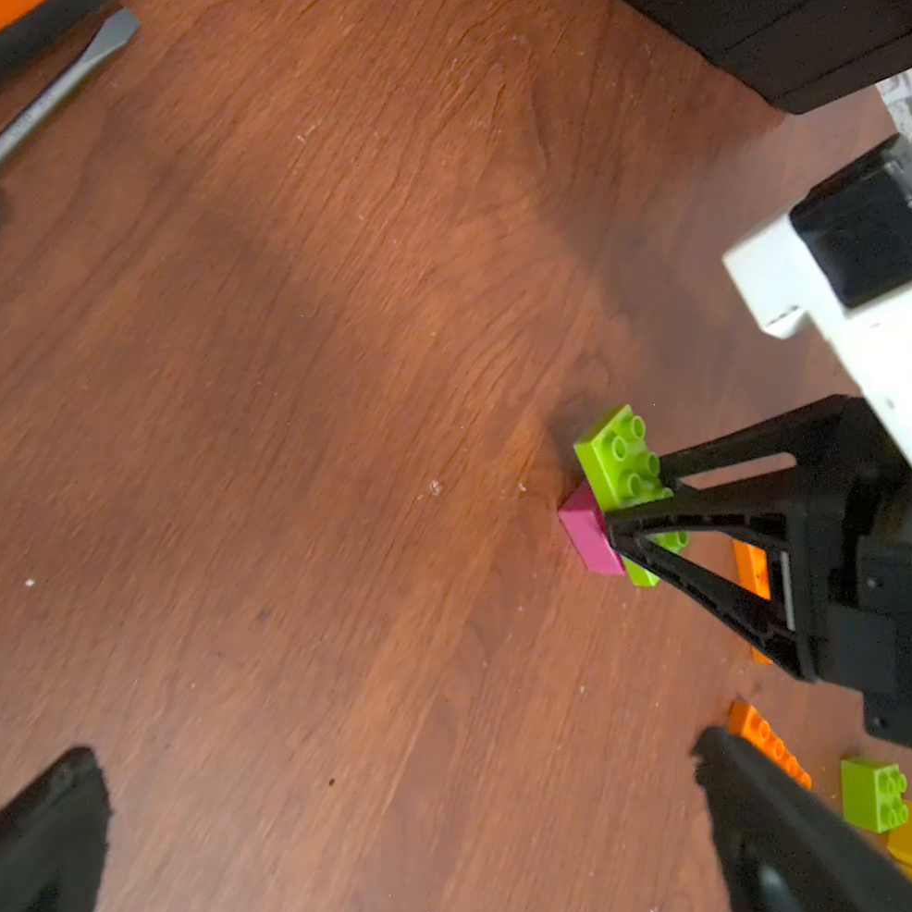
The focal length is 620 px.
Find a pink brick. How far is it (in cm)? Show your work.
Location: (583, 520)
Edge pixels: (571, 494), (605, 574)
Size in the image = sqrt((605 - 571)^2 + (574 - 494)^2) = 87 px
Physical size: about 3.7 cm
Distance from the camera = focal length * physical size / size in the image = 620 * 3.7 / 87 = 26.4 cm
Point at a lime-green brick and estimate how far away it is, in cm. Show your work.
Location: (872, 786)
Edge pixels: (872, 759), (877, 832)
Size in the image = sqrt((877 - 872)^2 + (832 - 759)^2) = 73 px
Physical size: about 4.2 cm
Distance from the camera = focal length * physical size / size in the image = 620 * 4.2 / 73 = 35.7 cm
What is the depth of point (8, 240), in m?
0.170
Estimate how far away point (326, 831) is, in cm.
20.2
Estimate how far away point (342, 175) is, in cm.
23.0
